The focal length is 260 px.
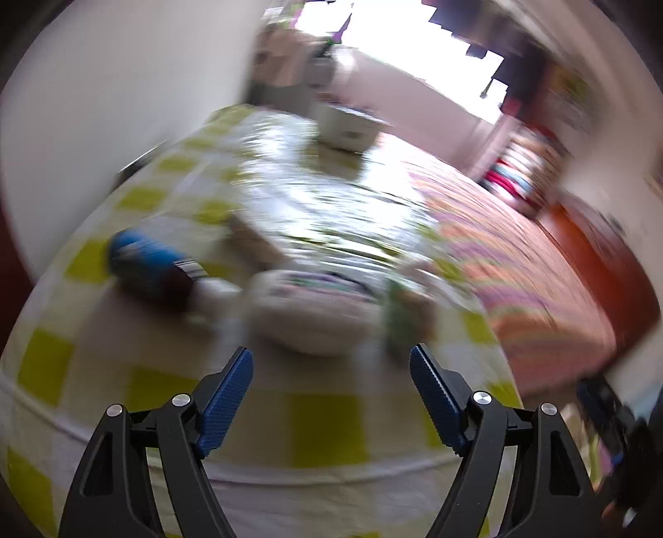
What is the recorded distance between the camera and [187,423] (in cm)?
6.4

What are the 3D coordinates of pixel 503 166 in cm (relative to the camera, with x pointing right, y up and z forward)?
(187.6, 125.9, 210.4)

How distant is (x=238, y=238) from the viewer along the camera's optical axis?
0.762 feet

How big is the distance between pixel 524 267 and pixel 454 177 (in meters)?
0.699

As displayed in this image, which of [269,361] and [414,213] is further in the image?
[414,213]

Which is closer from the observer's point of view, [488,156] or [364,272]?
[364,272]

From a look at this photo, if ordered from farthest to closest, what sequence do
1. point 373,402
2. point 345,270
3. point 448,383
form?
1. point 345,270
2. point 373,402
3. point 448,383

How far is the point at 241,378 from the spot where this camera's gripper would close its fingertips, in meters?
0.050

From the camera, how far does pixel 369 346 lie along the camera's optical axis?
0.221 metres

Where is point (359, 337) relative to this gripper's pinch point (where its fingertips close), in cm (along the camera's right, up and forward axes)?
(2.0, -0.5, 4.5)

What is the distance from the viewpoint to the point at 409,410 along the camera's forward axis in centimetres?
18.7

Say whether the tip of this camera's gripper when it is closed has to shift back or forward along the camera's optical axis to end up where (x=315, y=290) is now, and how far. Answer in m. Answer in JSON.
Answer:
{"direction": "forward", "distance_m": 0.042}

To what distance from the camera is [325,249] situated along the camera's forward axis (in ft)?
0.972

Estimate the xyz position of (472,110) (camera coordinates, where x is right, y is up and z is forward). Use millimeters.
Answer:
(1620, 1967, 2106)

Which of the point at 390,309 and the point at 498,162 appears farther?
the point at 498,162

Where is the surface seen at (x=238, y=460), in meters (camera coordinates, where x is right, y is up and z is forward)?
(-0.057, -0.110, 0.119)

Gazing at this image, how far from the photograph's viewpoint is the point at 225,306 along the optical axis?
0.161 m

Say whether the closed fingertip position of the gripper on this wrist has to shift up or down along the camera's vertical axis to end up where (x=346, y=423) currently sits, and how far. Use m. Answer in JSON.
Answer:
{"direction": "down", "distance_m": 0.068}

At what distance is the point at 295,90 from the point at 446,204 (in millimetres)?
1667

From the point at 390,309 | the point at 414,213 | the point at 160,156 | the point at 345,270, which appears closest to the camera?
the point at 390,309

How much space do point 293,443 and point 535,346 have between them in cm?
58.3

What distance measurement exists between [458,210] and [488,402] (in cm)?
72.9

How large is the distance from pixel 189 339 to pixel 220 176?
0.269 metres

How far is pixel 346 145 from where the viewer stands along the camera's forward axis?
615 mm

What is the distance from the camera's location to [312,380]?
7.03 inches

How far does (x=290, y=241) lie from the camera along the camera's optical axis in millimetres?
283

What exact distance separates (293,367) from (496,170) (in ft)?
9.909
